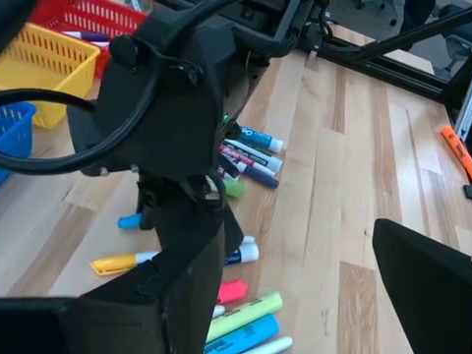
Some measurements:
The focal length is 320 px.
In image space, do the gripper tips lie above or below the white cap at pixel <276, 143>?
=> below
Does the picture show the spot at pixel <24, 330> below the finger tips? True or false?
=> true
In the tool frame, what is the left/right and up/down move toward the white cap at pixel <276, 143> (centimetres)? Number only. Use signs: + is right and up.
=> (-0.7, -4.6)
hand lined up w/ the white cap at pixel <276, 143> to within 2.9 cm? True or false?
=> false
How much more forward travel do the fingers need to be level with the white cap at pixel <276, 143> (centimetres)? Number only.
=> 33.1
